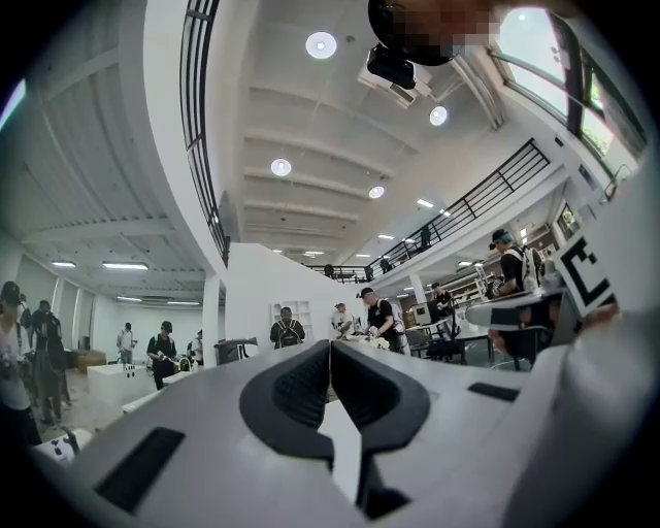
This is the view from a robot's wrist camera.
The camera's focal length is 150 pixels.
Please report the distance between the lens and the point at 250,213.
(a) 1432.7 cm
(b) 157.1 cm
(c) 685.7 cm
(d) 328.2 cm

c

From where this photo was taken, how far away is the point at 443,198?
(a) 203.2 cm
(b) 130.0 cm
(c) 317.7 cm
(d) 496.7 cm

d

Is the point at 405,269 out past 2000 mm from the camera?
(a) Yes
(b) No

a

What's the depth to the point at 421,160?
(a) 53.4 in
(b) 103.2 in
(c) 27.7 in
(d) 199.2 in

d

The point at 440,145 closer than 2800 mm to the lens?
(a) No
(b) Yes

a

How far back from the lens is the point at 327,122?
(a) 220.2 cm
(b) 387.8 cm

b

